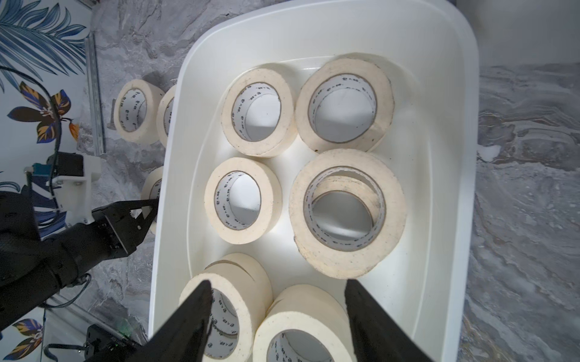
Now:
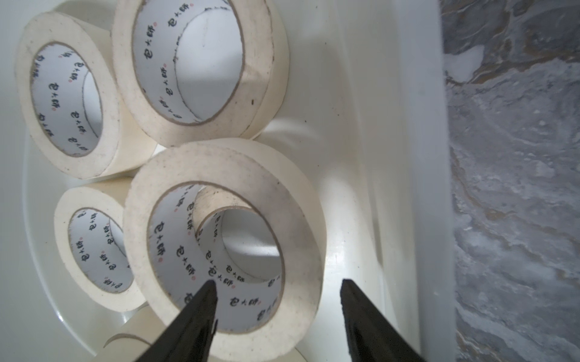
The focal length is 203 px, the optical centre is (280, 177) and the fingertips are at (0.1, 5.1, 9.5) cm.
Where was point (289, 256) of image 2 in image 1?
[391, 209]
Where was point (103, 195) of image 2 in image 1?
[256, 166]
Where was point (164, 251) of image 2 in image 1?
[307, 200]
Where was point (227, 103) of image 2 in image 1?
[358, 136]
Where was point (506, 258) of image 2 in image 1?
[504, 271]
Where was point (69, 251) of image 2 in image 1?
[212, 195]
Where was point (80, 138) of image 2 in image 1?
[242, 131]
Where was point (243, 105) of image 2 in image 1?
[367, 140]
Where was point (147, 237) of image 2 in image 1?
[306, 188]
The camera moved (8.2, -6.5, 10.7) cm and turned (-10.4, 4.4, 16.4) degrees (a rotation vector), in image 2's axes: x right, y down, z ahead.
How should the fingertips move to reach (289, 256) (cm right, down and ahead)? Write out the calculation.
Match in image 1: (391, 209)
Lens distortion: small
Corrected for the turn = (391, 209) rotated by (10.4, -4.4, -16.4) degrees = (371, 143)
Parallax in y = 143 - 256 = -113 px
Pixels from centre = 143 - 177 = -34 px
Depth = (focal length × move down - pixels from centre × move ahead) / parallax = (203 × (-6.5) - (-34) × 10.7) / (-113) = (-1319.5 - (-363.8)) / (-113) = -955.7 / (-113) = 8.5 cm
Right of the camera ≈ 0.4 cm
Down from the camera ≈ 3.1 cm
Offset = (right, down, depth) - fingertips = (0.4, 3.1, 8.5) - (0.1, 5.1, 9.5) = (0.3, -2.0, -1.0) cm
If I closed now, would that point be between the fingertips? no
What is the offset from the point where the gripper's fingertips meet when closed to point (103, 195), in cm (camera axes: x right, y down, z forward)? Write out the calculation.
Match in image 1: (256, 166)
Lens distortion: small
Corrected for the turn = (256, 166) rotated by (10.4, -4.4, -16.4) degrees = (232, 138)
Parallax in x = 232 - 103 = 129 px
Pixels from centre = 232 - 280 = -48 px
Depth = (focal length × move right - pixels from centre × move ahead) / parallax = (203 × 8.2 - (-48) × 10.7) / 129 = (1664.6 - (-513.6)) / 129 = 2178.2 / 129 = 16.9 cm
Right of the camera = (x - centre x) × depth / focal length = (103 - 280) × 16.9 / 203 = -14.7 cm
Down from the camera = (y - centre y) × depth / focal length = (195 - 177) × 16.9 / 203 = 1.5 cm
Offset = (right, down, depth) - fingertips = (-14.7, 1.5, 16.9) - (0.1, 5.1, 9.5) = (-14.8, -3.6, 7.4) cm
If I closed now, would that point be between the fingertips? no
